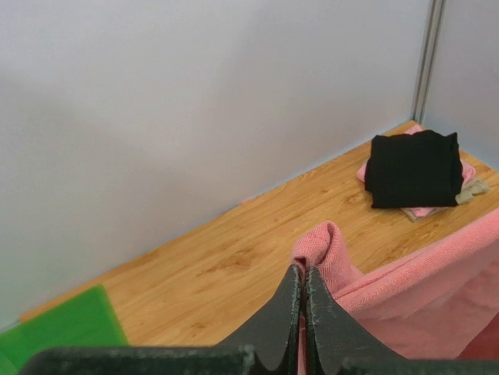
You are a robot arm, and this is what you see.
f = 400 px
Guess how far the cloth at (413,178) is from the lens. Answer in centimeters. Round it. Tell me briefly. 90 cm or so.
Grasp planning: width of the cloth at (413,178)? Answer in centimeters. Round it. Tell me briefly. Probably around 22 cm.
